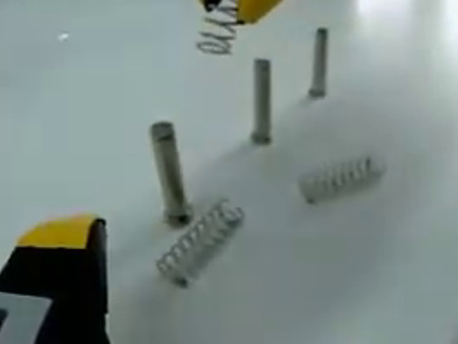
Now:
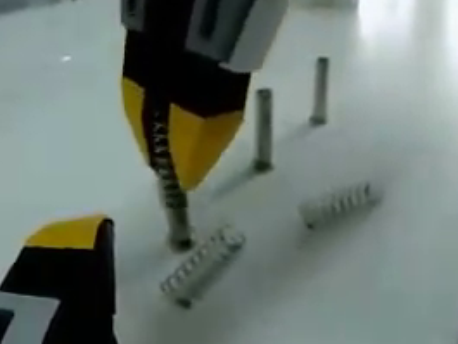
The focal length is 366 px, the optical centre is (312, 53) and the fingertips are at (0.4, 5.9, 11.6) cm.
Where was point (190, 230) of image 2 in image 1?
[187, 206]
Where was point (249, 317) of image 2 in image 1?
[247, 297]
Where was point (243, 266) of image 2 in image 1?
[242, 243]
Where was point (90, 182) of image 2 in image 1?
[90, 163]
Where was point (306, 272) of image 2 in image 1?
[307, 249]
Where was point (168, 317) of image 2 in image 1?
[164, 297]
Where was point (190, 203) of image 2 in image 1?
[187, 179]
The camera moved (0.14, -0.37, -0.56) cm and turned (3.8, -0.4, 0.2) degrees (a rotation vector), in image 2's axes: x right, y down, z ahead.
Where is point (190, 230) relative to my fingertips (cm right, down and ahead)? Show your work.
In image 1: (187, 206)
Lens distortion: too large to triangulate
Depth by eye ≈ 17.5 cm
Right of the camera ≈ -6.6 cm
Down from the camera ≈ 9.7 cm
Offset = (right, down, depth) − fingertips = (-6.6, 9.7, 17.5) − (0.4, 5.9, 11.6) = (-7.0, 3.8, 5.9) cm
Between the fingers? no
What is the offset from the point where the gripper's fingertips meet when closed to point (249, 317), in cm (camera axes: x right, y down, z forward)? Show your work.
In image 1: (247, 297)
Lens distortion: too large to triangulate
Depth by eye ≈ 13.2 cm
Right of the camera ≈ -2.8 cm
Down from the camera ≈ 11.9 cm
Offset = (right, down, depth) − fingertips = (-2.8, 11.9, 13.2) − (0.4, 5.9, 11.6) = (-3.2, 6.0, 1.6) cm
Between the fingers? no
